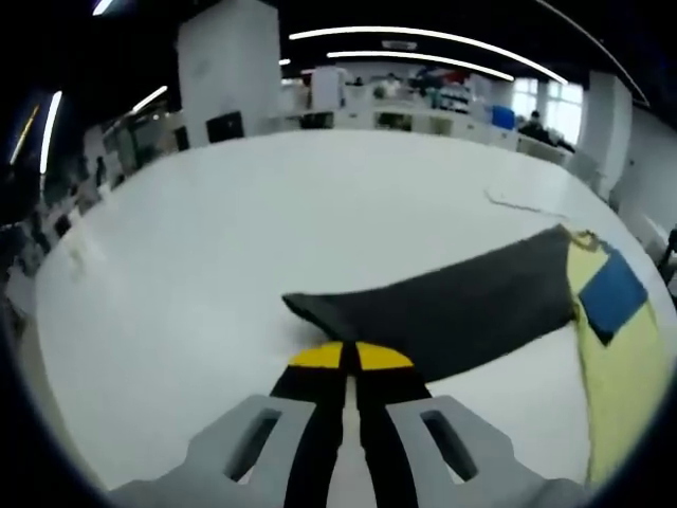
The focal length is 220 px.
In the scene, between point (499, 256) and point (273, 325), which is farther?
point (499, 256)

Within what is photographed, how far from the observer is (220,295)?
0.207m

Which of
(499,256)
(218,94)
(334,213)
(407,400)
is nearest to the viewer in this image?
(407,400)

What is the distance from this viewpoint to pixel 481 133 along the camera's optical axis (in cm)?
172.5

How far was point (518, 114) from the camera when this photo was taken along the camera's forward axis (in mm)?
3673

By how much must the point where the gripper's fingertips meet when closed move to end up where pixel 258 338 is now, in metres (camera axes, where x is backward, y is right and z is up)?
(-0.047, -0.073, -0.026)

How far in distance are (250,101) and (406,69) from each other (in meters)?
4.680

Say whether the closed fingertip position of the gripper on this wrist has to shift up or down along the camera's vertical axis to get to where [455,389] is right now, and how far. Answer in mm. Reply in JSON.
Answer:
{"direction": "down", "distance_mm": 54}

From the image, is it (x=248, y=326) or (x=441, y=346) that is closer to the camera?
(x=441, y=346)

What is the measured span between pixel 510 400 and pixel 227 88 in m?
2.812

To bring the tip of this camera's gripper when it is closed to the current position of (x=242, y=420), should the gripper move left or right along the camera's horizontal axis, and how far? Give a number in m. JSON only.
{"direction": "left", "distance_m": 0.028}

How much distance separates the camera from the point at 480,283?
0.196m

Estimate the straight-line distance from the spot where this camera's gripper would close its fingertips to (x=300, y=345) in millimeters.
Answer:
61

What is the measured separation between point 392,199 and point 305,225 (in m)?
0.149

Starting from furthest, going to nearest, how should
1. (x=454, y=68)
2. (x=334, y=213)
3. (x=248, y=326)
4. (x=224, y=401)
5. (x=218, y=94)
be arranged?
1. (x=454, y=68)
2. (x=218, y=94)
3. (x=334, y=213)
4. (x=248, y=326)
5. (x=224, y=401)

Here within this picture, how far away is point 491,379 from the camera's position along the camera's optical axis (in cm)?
12.8

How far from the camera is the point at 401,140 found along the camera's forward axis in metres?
0.706

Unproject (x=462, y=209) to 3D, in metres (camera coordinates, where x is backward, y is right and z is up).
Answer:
(-0.328, 0.188, 0.064)

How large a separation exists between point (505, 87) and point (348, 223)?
260.74 inches

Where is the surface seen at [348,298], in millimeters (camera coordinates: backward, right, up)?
(-192, 1, -44)

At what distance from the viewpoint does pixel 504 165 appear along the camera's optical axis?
1.807 feet

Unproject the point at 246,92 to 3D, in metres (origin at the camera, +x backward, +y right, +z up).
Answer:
(-1.880, -1.114, 1.732)

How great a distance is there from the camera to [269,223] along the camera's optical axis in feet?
1.012

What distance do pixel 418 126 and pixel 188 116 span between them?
4.027 meters

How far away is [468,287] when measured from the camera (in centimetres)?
19.3

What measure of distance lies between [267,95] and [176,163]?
203.8cm

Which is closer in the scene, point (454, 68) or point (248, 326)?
point (248, 326)
